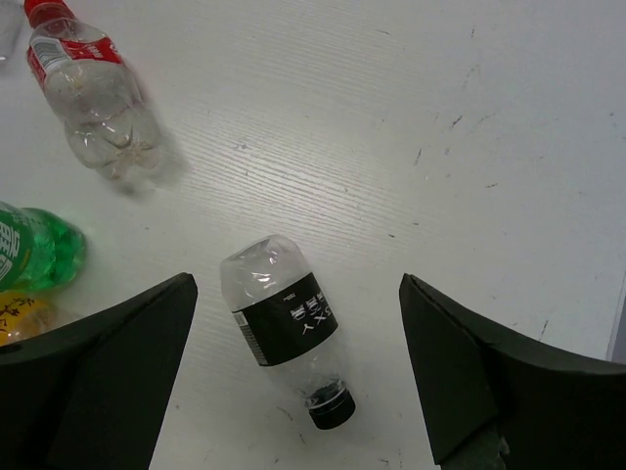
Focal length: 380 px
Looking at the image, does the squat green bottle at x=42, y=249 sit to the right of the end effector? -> no
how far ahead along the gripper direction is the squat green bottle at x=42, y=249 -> 2.9 inches forward.
